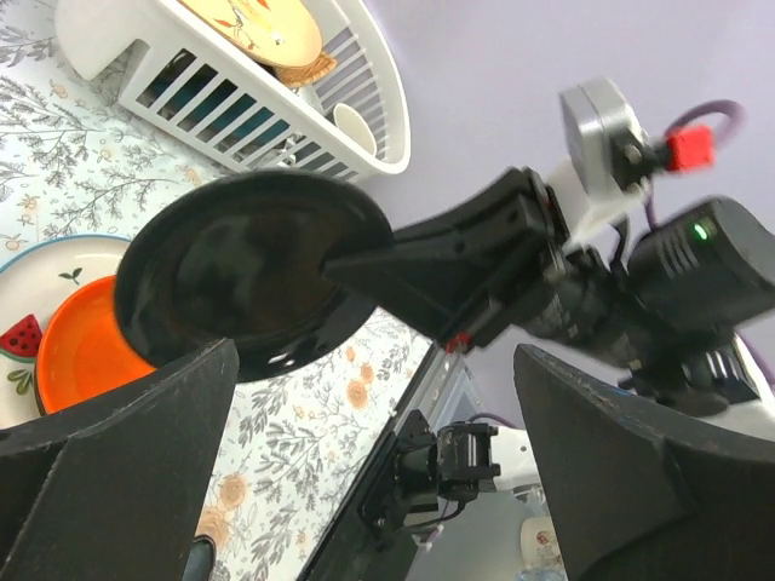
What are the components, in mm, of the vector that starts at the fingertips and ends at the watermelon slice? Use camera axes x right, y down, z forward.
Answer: (-257, 16, 189)
